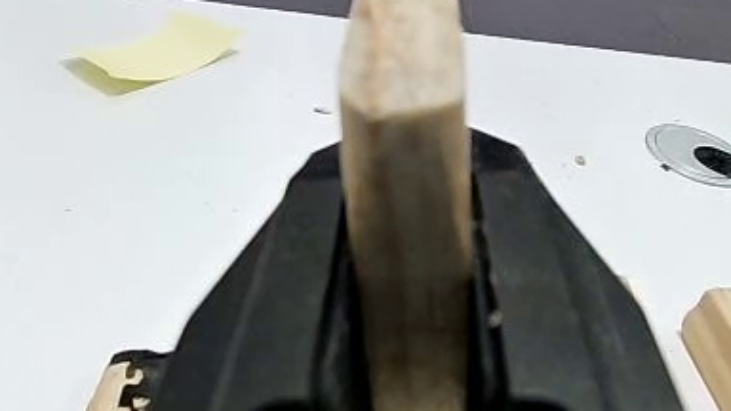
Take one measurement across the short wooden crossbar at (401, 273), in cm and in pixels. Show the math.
True size ~ 1.3 cm
Edges: (356, 275), (472, 270)
Size in pixels = sqrt((472 - 356)**2 + (275 - 270)**2) = 116 px
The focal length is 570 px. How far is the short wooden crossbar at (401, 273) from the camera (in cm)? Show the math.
Distance = focal length * true size / size in pixels = 570 * 1.3 / 116 = 6.4 cm
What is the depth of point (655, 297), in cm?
24.4
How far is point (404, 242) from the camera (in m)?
0.062
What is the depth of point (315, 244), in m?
0.066
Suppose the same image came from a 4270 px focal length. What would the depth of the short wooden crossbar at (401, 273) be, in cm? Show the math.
Distance = focal length * true size / size in pixels = 4270 * 1.3 / 116 = 47.9 cm
